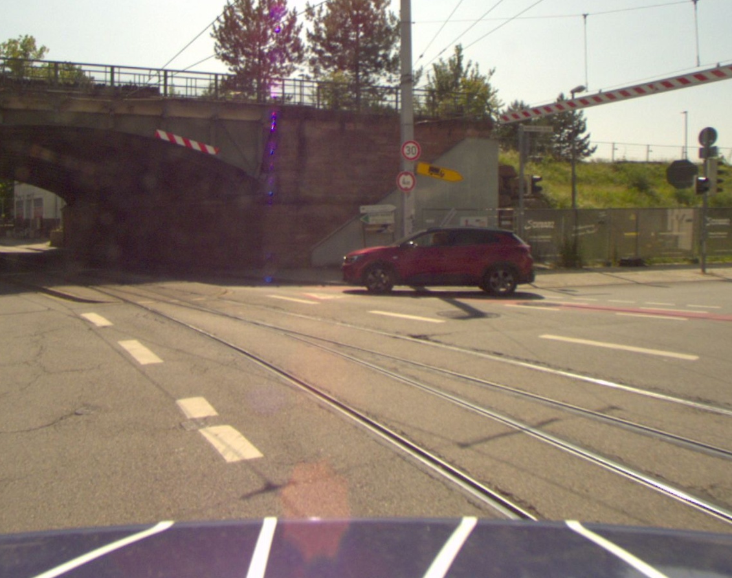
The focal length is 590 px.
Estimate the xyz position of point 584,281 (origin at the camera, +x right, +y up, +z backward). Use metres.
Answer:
(5.94, 0.31, -17.99)

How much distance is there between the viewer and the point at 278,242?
2024cm

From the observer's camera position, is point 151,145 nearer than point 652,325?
No

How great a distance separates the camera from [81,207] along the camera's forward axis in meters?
34.6

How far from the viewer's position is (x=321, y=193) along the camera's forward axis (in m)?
21.2

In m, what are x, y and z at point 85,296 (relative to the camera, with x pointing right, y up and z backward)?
(-6.48, -0.19, -12.74)

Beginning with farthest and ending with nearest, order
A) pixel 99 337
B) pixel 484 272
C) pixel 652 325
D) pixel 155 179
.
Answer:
1. pixel 155 179
2. pixel 484 272
3. pixel 652 325
4. pixel 99 337

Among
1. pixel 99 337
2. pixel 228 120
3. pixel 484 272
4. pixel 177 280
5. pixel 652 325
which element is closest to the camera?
pixel 99 337

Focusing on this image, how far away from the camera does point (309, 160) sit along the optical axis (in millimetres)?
20834

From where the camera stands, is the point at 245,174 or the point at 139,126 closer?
the point at 139,126

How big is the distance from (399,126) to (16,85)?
45.1 feet

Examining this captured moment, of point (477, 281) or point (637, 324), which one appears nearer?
point (637, 324)

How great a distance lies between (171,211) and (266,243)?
8.26 m

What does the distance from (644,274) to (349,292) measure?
977cm

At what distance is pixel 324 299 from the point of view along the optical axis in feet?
43.9

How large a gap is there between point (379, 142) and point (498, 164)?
520 centimetres

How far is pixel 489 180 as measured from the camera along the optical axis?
2411cm

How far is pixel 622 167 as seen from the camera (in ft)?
151

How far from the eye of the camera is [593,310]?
12284 millimetres

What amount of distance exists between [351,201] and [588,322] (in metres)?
12.4

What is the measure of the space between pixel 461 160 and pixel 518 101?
126 feet

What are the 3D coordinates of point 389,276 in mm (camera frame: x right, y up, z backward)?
(416, 313, -13773)

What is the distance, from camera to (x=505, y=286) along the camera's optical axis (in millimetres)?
13932
